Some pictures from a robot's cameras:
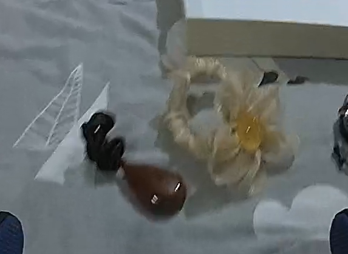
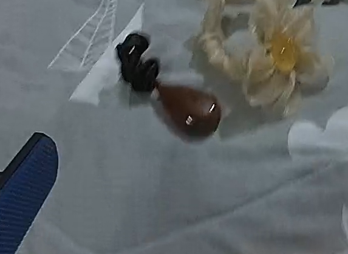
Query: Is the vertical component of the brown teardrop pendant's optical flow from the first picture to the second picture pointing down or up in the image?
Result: up
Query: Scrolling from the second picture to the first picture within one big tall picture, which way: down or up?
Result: up
